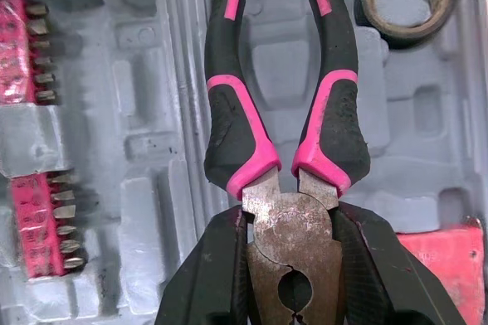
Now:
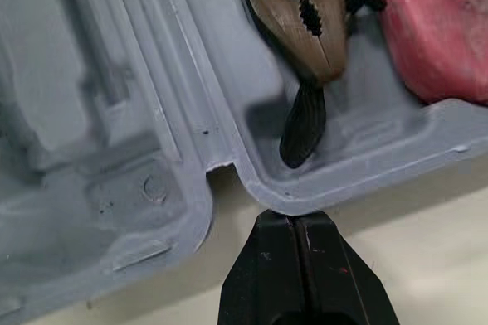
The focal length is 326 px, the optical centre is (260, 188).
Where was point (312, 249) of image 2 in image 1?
on the gripper
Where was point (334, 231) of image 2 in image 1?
on the gripper
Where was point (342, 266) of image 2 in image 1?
on the gripper
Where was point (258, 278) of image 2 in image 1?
on the gripper
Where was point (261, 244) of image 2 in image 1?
on the gripper
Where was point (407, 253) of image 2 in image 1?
out of view
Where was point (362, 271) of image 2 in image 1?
on the gripper
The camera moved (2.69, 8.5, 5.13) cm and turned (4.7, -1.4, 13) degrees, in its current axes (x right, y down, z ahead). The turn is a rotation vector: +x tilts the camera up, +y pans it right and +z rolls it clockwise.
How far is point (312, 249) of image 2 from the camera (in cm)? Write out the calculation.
Same point in image 1: it moves with the camera, so can't triangulate
Depth ≈ 7.2 cm
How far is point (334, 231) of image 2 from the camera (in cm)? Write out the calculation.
Same point in image 1: it moves with the camera, so can't triangulate
Depth ≈ 7.9 cm
